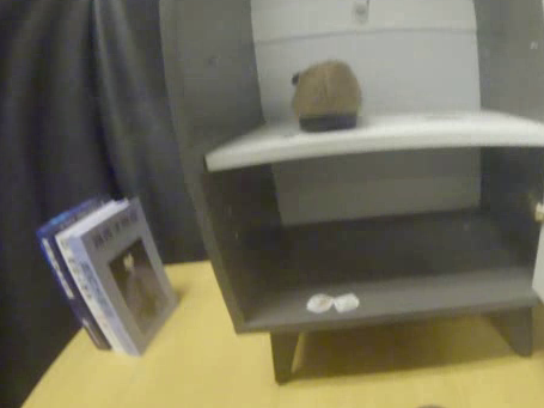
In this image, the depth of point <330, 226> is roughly 65.2 cm.
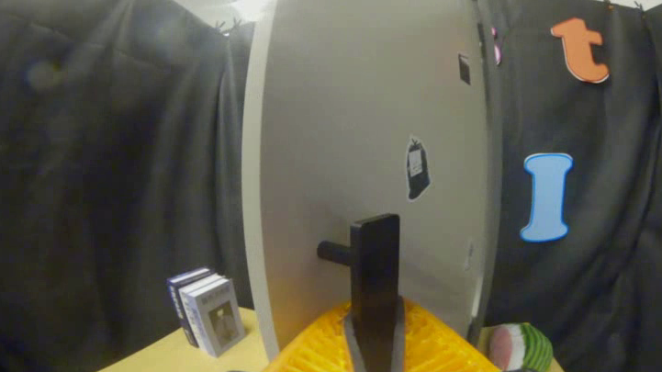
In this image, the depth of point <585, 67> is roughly 59.5 cm.
